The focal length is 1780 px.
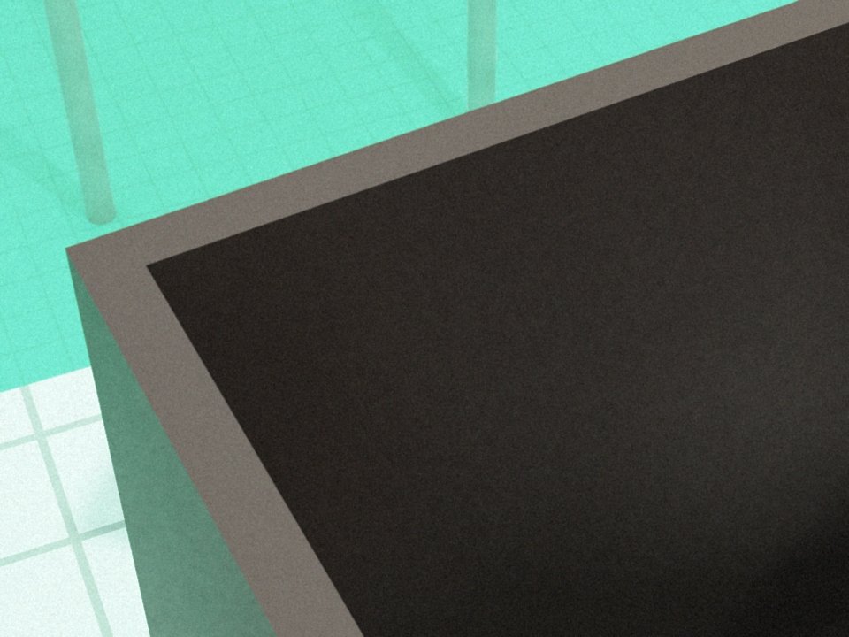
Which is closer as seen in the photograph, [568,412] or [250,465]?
[250,465]

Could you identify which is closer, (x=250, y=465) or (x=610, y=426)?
(x=250, y=465)

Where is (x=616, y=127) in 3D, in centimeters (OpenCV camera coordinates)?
(3.5, -3.5, 32.4)

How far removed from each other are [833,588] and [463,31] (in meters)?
1.470

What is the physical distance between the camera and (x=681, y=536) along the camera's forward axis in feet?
1.410

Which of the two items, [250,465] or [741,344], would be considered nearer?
[250,465]

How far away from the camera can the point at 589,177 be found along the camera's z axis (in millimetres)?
330

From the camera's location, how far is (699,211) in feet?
1.154

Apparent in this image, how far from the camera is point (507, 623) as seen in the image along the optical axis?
41.8 cm

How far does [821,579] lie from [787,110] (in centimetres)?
17.8

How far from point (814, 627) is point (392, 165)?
0.247m

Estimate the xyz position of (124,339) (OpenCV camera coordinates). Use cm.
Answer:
(-4.7, 0.3, 28.0)

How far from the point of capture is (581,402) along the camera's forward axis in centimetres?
37.5

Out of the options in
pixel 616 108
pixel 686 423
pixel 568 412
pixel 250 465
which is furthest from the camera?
pixel 686 423

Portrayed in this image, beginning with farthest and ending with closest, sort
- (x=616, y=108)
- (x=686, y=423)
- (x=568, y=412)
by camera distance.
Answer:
1. (x=686, y=423)
2. (x=568, y=412)
3. (x=616, y=108)

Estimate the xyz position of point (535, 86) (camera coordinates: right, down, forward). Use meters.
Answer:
(0.114, -0.239, 1.835)

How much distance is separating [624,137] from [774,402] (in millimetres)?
108

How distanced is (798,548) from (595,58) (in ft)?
4.743

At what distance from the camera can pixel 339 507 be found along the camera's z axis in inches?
14.12

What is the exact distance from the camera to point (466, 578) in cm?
39.7

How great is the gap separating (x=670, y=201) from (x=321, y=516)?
94 millimetres

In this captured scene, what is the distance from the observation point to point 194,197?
5.648 feet

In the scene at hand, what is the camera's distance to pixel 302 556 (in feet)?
0.818
